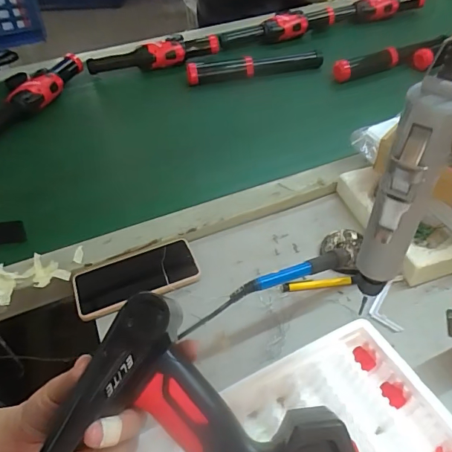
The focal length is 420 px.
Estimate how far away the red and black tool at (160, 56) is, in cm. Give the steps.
Edge pixels: (89, 72), (219, 39)
True span across the line of sight ~ 30.9 cm
Span in pixels = sqrt((219 - 89)**2 + (72 - 39)**2) = 134 px
Depth = focal length * true span / span in pixels = 420 * 30.9 / 134 = 96.9 cm
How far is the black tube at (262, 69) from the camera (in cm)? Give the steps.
Edge pixels: (185, 75), (323, 62)
True span across the line of sight ~ 30.7 cm
Span in pixels = sqrt((323 - 185)**2 + (75 - 62)**2) = 139 px
Depth = focal length * true span / span in pixels = 420 * 30.7 / 139 = 92.8 cm
